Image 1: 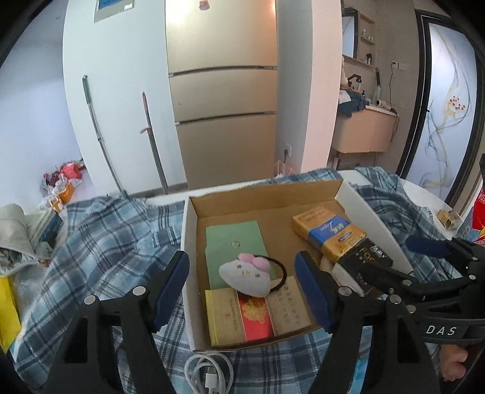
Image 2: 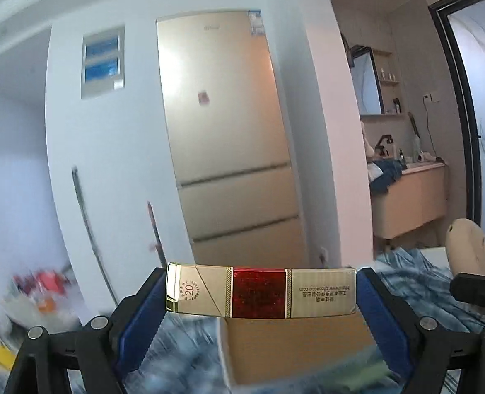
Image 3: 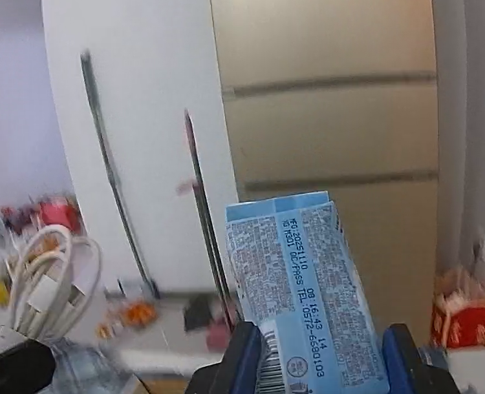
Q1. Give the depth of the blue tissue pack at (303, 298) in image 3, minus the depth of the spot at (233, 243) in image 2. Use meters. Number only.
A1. -1.015

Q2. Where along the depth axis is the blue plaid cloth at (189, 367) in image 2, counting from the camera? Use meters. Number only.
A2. 0.301

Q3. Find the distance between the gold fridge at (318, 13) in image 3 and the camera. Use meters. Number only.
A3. 0.838

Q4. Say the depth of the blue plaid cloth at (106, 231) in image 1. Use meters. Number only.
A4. 0.219

